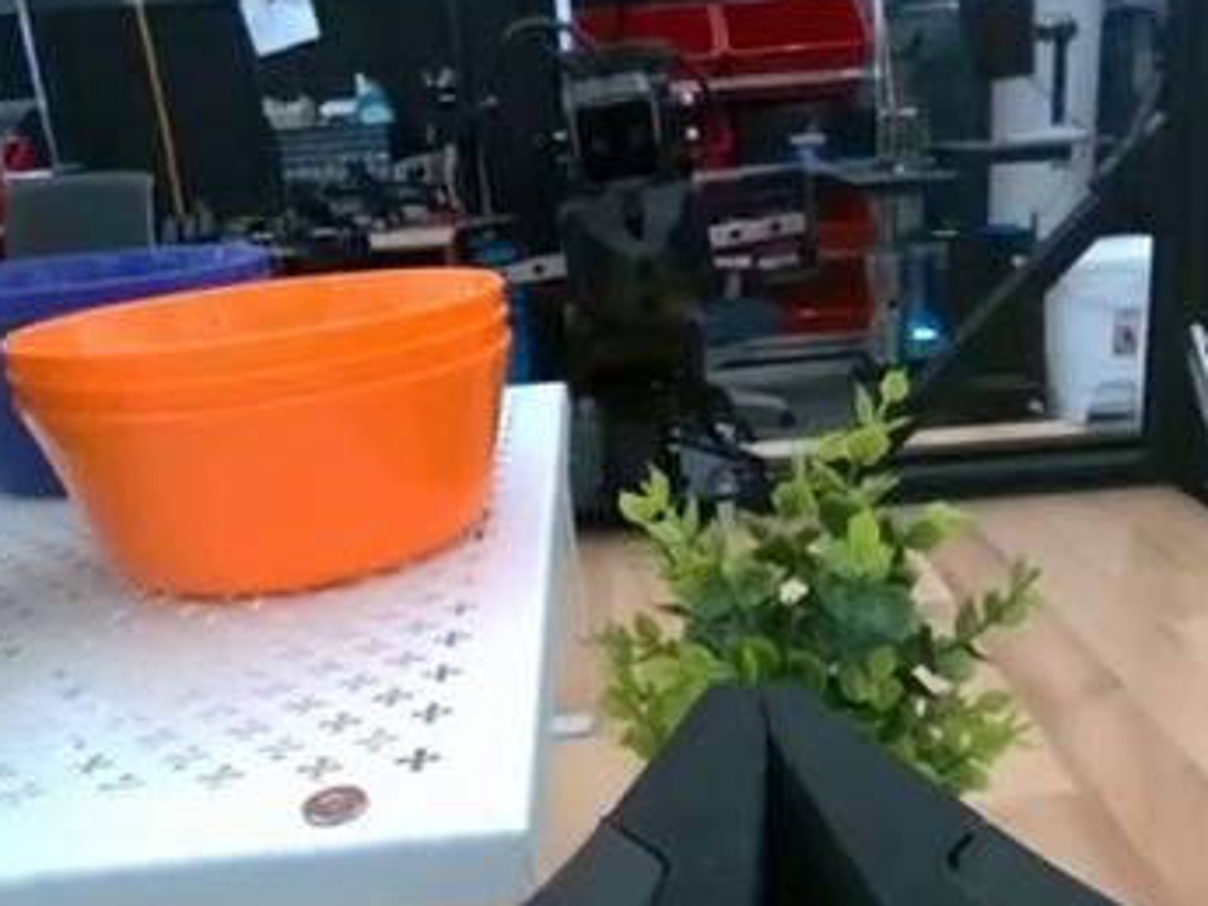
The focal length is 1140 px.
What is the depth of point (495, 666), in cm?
21.9
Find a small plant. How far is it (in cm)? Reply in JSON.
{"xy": [796, 610], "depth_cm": 28.9}
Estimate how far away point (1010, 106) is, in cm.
409.0
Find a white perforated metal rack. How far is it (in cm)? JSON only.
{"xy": [103, 764], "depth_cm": 19.6}
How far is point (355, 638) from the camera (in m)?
0.238
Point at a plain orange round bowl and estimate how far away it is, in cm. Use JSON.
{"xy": [257, 498], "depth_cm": 24.9}
